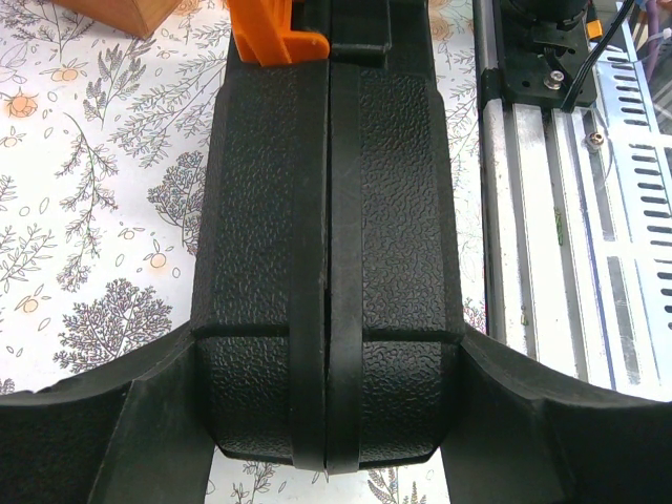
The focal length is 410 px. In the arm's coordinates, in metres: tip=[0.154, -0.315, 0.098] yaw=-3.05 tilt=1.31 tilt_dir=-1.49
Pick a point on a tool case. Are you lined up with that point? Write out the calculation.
Tool case: pixel (389, 209)
Spot straight below the gripper: (328, 308)
Gap right in the picture ≈ 0.013 m
Gap up in the picture ≈ 0.007 m
Picture right, in the arm's axes = (cos(yaw), sin(yaw)) = (cos(-3.05), sin(-3.05)) = (-0.996, -0.091)
Picture up, in the arm's axes = (-sin(yaw), cos(yaw)) = (0.091, -0.996)
Move = gap right × picture right + gap up × picture up = 0.013 × (-0.996, -0.091) + 0.007 × (0.091, -0.996) = (-0.012, -0.008) m
New position = tip + move = (0.154, -0.315) + (-0.012, -0.008) = (0.142, -0.323) m
Distance to move = √((-0.012)² + (-0.008)²) = 0.014 m
Lined up (within 0.02 m)? 0.014 < 0.02, so yes
